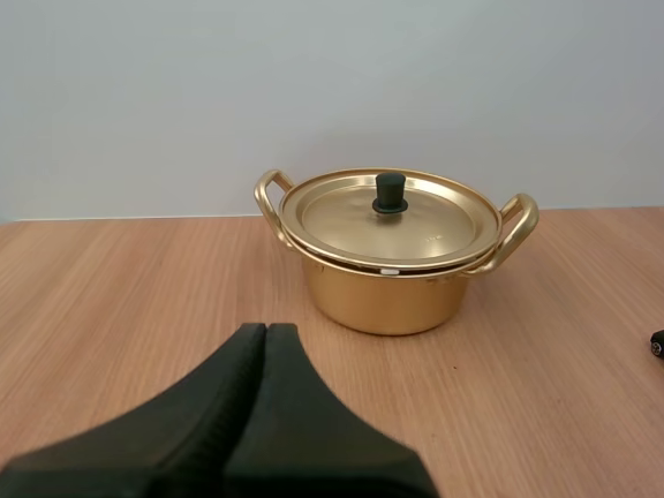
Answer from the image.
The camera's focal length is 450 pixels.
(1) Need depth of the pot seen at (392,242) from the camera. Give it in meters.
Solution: Depth: 0.309 meters.
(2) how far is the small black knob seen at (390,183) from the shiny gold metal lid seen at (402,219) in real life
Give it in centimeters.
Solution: Best guess: 2.8 centimeters.
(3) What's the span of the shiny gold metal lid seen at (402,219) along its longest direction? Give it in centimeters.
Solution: 16.3 centimeters or so.
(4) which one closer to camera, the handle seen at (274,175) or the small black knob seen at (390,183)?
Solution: The nearer one is the small black knob.
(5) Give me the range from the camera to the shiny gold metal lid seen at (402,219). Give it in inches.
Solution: It's about 13.1 inches away.
